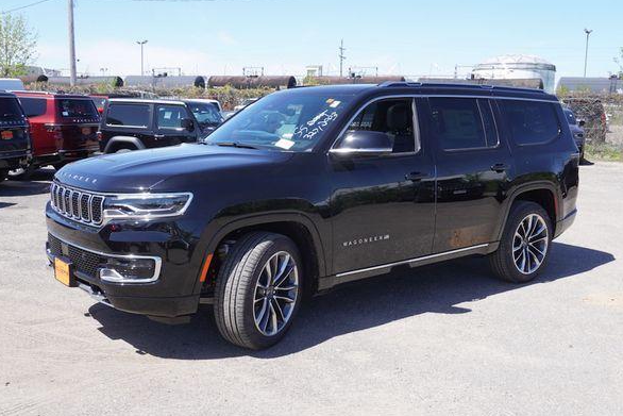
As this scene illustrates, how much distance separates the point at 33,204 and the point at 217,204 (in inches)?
312

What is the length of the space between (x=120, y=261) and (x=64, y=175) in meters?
1.07

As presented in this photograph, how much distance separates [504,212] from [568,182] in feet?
3.79

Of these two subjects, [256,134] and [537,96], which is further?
[537,96]

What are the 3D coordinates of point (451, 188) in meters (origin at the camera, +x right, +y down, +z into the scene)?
(1.23, -0.17, 5.59)

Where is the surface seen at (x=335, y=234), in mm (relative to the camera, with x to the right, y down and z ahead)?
(180, 200, 4781)

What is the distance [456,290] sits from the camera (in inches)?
245

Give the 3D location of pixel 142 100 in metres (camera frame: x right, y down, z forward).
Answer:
(-3.31, -2.11, 12.51)

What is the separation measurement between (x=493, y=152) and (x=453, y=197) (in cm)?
77

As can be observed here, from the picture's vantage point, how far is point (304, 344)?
474 cm

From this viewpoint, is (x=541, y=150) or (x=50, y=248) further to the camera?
(x=541, y=150)

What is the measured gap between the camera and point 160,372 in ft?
13.7

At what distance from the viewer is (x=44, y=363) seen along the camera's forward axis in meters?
4.26

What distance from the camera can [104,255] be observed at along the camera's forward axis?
4.14 meters

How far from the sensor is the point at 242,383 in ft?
13.3

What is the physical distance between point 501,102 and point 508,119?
7.4 inches

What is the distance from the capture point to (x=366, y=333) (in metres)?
4.98

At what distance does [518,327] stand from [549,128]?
2604mm

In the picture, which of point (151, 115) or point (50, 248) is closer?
point (50, 248)

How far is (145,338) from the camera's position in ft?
15.7

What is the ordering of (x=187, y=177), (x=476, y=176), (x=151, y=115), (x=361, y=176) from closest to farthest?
(x=187, y=177)
(x=361, y=176)
(x=476, y=176)
(x=151, y=115)

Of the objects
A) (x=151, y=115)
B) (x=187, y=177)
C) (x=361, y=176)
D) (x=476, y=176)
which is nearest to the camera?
(x=187, y=177)

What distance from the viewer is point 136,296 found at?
161 inches
